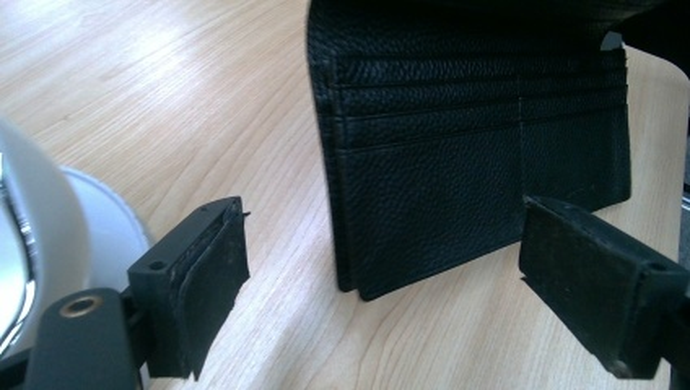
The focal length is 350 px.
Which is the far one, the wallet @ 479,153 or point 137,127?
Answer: point 137,127
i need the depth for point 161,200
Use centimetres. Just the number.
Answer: 18.8
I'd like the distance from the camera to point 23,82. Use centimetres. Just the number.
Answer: 22.2
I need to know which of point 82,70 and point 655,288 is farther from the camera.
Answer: point 82,70
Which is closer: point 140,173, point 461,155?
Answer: point 461,155
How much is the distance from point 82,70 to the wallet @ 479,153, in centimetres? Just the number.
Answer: 25.3
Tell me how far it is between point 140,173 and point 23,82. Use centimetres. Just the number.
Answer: 11.0
